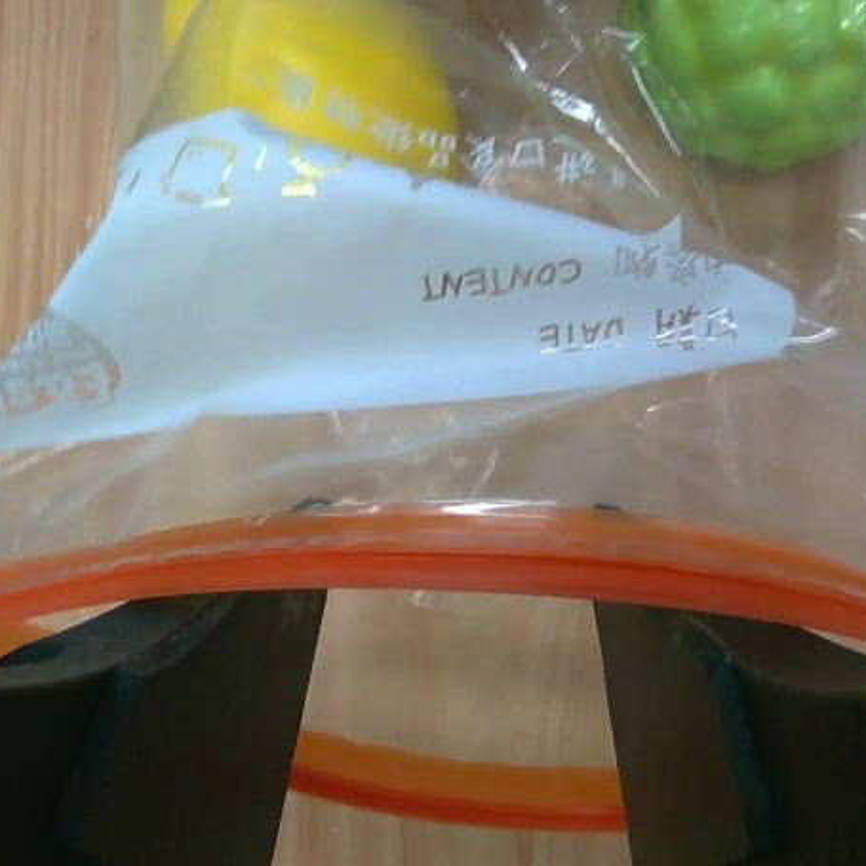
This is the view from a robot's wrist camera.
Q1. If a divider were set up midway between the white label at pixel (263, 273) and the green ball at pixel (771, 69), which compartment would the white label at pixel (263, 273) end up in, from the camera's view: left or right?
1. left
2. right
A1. 1

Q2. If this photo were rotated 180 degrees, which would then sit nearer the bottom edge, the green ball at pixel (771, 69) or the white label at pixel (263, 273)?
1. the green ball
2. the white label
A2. 1

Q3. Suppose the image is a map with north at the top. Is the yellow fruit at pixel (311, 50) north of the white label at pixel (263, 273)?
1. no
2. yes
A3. 2

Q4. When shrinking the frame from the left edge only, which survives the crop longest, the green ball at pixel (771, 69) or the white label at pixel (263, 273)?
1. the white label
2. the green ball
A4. 2

